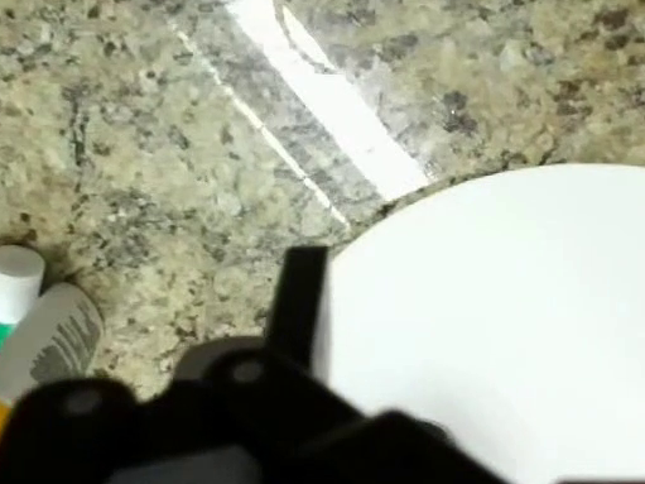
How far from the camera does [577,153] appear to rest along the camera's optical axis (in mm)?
389

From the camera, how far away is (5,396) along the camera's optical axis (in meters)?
0.353

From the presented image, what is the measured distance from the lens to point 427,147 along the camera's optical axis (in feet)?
1.287

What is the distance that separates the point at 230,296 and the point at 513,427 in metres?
0.151

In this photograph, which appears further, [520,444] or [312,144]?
[520,444]

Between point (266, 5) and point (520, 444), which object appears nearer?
point (266, 5)

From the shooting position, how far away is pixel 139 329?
17.27 inches

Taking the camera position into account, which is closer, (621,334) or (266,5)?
(266,5)

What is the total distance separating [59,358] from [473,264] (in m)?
0.178

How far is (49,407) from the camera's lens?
111mm

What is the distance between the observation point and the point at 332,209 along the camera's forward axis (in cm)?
40.8

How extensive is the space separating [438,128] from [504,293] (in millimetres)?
86

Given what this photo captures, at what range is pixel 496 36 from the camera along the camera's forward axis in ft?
1.213

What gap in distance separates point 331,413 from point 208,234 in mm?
314

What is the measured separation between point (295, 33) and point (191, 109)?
5.5 cm

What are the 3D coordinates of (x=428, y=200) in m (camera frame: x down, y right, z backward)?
(-0.018, 0.047, -0.403)

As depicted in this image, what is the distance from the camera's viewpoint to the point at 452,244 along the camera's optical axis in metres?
0.411

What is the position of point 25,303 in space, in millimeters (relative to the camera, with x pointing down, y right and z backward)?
(26, -125, -412)

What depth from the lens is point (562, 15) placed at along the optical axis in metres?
0.364

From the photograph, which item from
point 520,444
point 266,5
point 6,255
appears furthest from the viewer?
point 520,444

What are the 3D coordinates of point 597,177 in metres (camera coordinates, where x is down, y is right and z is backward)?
(-0.028, 0.120, -0.393)

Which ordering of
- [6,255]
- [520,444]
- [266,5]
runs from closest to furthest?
[266,5]
[6,255]
[520,444]

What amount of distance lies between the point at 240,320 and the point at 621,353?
17.9cm
